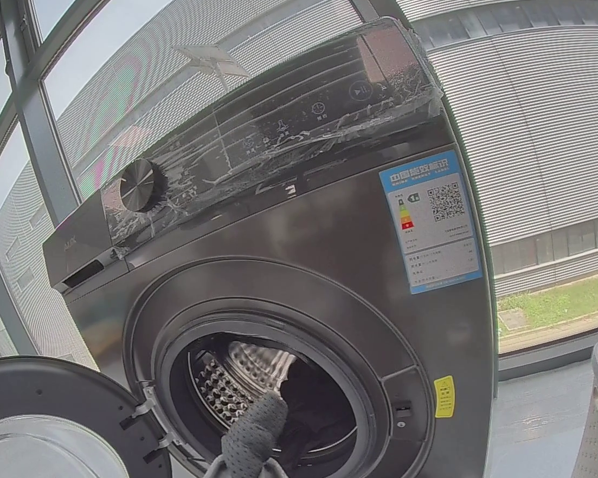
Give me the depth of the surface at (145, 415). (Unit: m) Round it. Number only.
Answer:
0.35
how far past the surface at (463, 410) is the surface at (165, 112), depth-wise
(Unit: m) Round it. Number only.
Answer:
0.78
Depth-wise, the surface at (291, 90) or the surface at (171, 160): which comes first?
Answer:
surface at (291, 90)
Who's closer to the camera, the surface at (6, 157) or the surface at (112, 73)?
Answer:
surface at (112, 73)
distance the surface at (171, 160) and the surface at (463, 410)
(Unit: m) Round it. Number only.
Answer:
0.41
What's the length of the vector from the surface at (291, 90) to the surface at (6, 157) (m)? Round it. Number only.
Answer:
2.28
